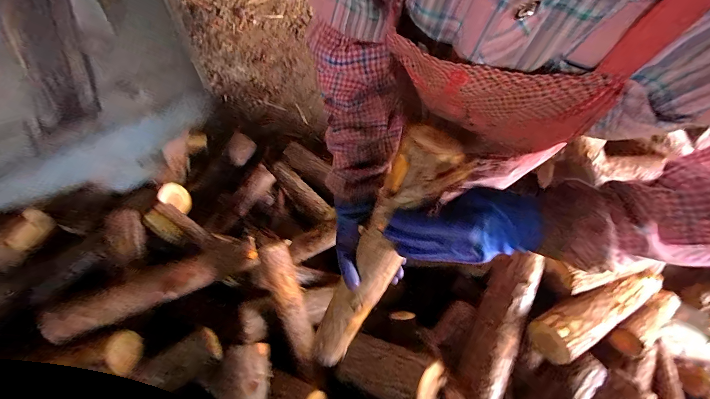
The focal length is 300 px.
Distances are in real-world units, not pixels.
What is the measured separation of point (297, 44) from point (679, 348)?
6.631 ft

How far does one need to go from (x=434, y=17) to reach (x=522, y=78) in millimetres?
83

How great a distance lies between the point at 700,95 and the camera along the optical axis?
181mm

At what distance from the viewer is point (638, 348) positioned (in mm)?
817

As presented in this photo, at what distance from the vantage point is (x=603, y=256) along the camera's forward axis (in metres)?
0.277

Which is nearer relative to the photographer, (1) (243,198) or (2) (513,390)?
(2) (513,390)

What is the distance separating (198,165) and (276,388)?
35.64 inches

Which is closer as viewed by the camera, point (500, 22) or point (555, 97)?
point (500, 22)

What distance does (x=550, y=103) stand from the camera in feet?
0.790

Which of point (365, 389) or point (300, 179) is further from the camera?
point (300, 179)

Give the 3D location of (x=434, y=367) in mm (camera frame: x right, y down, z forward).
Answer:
(187, 396, 707)

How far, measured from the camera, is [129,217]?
35.46 inches

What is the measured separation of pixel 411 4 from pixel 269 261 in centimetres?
64.0

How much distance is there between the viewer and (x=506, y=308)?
2.637ft

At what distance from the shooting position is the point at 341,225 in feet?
1.407

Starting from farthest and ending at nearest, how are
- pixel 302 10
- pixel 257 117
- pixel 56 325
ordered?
1. pixel 302 10
2. pixel 257 117
3. pixel 56 325

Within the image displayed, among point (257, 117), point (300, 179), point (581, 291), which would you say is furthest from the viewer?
point (257, 117)

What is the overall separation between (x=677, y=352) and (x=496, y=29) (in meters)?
1.538

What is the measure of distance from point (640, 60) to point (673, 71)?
0.023m

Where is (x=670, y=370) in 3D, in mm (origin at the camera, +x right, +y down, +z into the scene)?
(1050, 568, 998)

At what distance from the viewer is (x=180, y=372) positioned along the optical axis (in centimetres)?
75.7

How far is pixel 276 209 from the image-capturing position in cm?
116.3

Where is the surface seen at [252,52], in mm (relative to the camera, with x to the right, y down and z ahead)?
(-513, -738, 1505)
